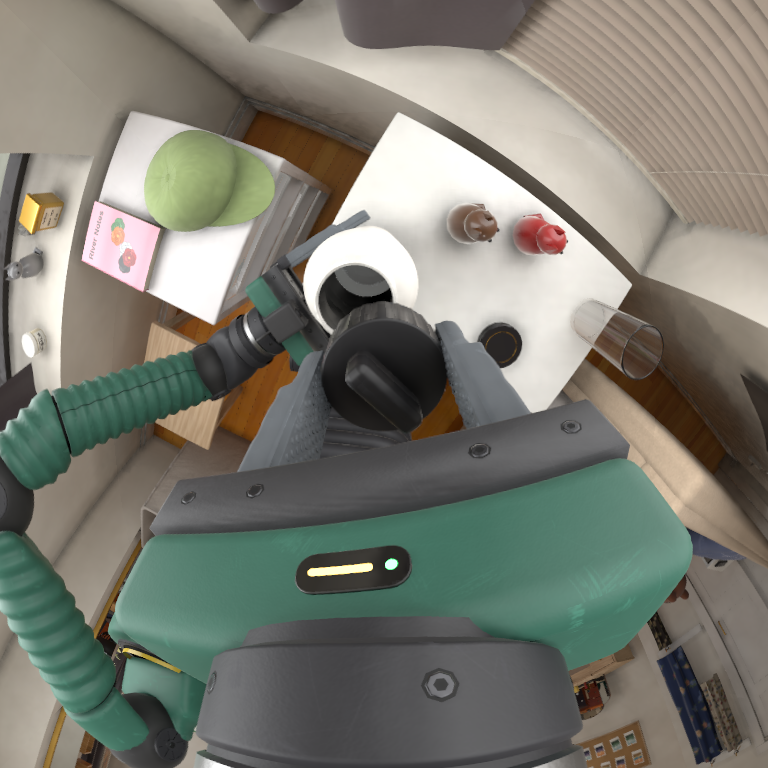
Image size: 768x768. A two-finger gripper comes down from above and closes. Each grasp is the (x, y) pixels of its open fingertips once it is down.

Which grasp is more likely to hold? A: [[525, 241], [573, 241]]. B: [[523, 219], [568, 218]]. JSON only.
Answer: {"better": "A", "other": "slips"}

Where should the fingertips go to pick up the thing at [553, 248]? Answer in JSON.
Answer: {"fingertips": [[547, 261], [552, 216]]}

